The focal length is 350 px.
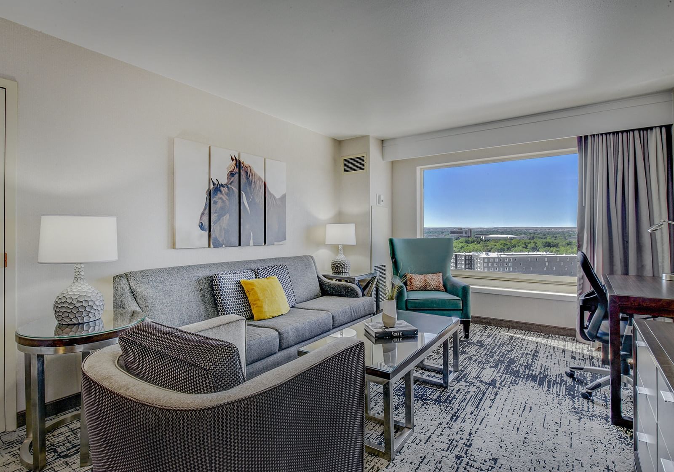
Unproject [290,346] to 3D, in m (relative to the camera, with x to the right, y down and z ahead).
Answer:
(-0.36, 0.85, 2.71)

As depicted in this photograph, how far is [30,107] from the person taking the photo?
86.1 inches

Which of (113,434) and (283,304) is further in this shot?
(283,304)

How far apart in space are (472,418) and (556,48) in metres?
2.55

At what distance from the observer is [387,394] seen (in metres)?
1.78

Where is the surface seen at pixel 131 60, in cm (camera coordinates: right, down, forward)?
(-151, -129, 260)

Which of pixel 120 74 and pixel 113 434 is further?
pixel 120 74

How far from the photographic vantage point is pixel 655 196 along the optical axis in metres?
3.33

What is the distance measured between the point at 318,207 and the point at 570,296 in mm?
3093

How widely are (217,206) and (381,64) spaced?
73.2 inches

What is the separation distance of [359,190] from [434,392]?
9.26 ft

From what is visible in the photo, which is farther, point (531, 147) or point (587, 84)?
point (531, 147)

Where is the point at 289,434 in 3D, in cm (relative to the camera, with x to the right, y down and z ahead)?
(-13, 56, 99)

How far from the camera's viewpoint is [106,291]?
2.52 meters

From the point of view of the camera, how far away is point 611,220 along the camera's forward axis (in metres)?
3.54

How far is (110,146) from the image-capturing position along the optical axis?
2562mm

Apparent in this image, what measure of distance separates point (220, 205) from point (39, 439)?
2.04 m

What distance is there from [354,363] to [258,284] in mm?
1879

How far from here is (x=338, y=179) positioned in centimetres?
495

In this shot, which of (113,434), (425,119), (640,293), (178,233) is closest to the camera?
(113,434)

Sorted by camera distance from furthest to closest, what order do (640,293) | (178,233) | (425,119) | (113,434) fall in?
(425,119) > (178,233) > (640,293) > (113,434)

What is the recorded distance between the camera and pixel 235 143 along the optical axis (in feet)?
11.4

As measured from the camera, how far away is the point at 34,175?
2201 mm
